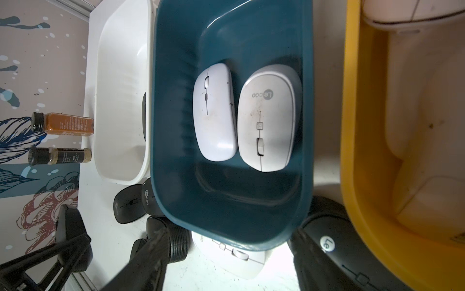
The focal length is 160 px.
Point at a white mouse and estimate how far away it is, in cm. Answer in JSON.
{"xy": [213, 98], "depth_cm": 18.6}
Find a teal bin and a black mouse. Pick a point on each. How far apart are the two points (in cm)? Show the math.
Teal bin: at (244, 206), depth ≈ 17.3 cm
Black mouse: at (149, 201), depth ≈ 24.3 cm
Gap across the image ≈ 13.7 cm
Depth gap = 24.3 − 17.3 = 7.0 cm
Total distance = √(gap across the image² + depth gap²) = √(13.7² + 7.0²) = 15.4 cm
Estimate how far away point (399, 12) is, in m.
0.093
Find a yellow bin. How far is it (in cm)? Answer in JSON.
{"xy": [402, 246], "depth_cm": 8.8}
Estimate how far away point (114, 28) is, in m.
0.276
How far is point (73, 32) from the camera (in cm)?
51.9
